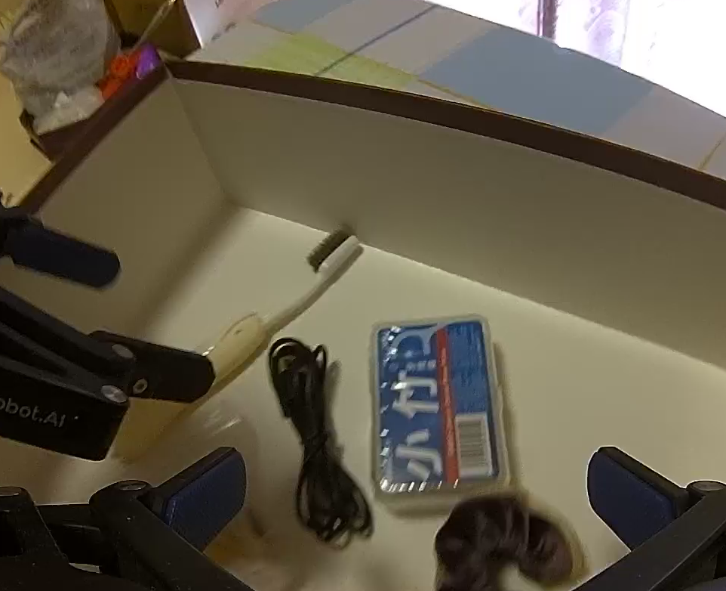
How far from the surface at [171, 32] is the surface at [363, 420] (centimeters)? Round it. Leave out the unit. 100
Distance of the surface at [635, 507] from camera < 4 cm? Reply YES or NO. NO
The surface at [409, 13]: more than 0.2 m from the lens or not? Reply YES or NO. YES
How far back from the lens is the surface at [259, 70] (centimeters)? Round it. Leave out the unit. 24
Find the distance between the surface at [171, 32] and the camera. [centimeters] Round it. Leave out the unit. 98
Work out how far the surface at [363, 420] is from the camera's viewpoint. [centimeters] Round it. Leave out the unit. 25
